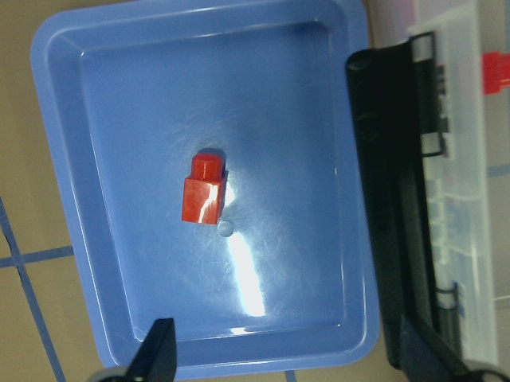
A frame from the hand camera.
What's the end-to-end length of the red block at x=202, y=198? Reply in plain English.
The true length of the red block at x=202, y=198, not its pixel size, is 5.9 centimeters.
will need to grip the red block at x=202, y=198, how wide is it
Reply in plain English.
A grasp on the red block at x=202, y=198 requires a jaw opening of about 3.3 centimeters.
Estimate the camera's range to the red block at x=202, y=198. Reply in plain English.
From the viewpoint of this photo, the red block at x=202, y=198 is 30.7 centimeters away.
